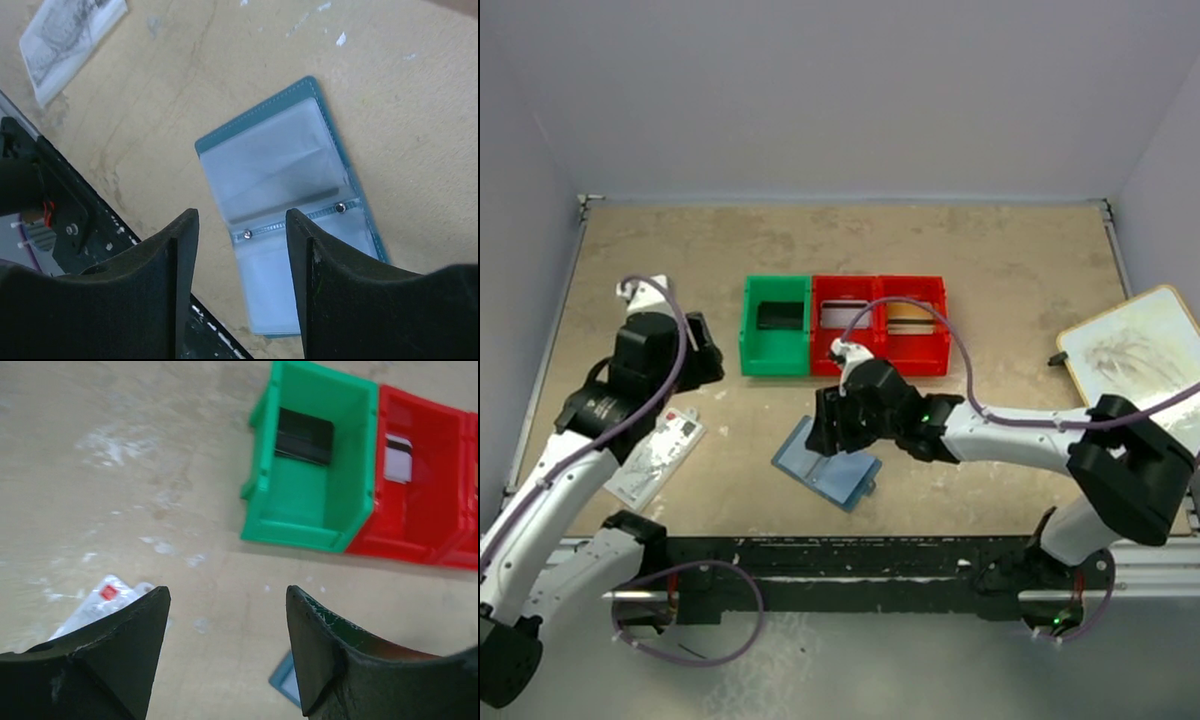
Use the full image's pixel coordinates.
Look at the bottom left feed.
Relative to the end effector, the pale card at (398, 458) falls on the right.
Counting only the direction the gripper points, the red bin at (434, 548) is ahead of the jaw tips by 5.6 inches.
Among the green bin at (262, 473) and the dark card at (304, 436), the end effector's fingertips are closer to the green bin.
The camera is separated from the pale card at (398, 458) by 15.2 inches.
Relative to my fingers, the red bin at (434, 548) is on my right.
